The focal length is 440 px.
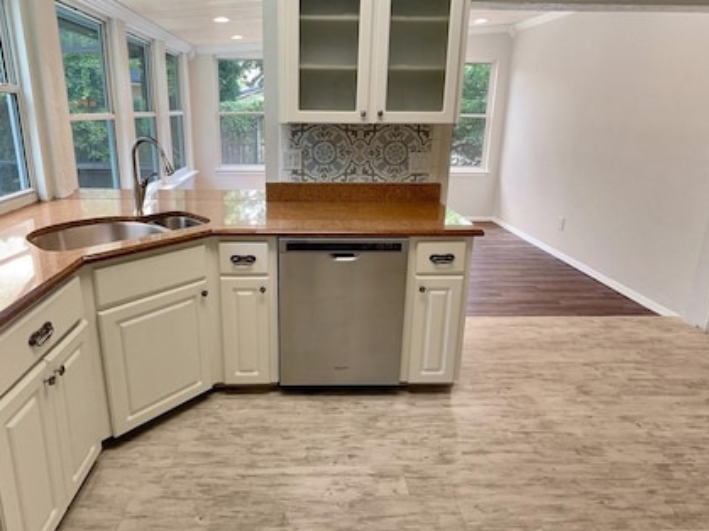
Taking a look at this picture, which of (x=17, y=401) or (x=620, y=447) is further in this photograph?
(x=620, y=447)

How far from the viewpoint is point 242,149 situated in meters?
6.04

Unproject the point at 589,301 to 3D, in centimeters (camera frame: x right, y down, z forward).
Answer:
(180, 26, 368)

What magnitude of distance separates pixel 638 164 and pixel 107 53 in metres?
4.26

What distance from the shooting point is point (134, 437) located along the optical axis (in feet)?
6.32

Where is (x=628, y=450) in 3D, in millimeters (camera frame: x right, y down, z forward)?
(1155, 777, 2106)

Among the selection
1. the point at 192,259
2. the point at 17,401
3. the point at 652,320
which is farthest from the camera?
the point at 652,320

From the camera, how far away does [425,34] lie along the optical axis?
2.08 metres

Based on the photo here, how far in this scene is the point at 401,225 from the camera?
2038mm

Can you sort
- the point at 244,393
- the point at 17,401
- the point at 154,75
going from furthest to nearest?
1. the point at 154,75
2. the point at 244,393
3. the point at 17,401

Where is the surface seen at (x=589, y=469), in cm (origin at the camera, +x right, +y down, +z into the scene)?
(94, 81, 199)

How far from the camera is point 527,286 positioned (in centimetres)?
395

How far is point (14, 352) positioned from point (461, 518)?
5.14ft

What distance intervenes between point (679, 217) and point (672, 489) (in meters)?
2.15

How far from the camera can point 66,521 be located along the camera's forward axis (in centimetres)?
154

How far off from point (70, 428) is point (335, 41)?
77.5 inches

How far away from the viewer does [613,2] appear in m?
2.36

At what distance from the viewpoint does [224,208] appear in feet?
7.36

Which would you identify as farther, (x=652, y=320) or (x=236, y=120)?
(x=236, y=120)

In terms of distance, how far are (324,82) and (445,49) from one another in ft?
1.95

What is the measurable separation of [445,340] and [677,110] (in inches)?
101

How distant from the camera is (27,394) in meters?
1.22

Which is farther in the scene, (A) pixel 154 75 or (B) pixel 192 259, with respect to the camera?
(A) pixel 154 75
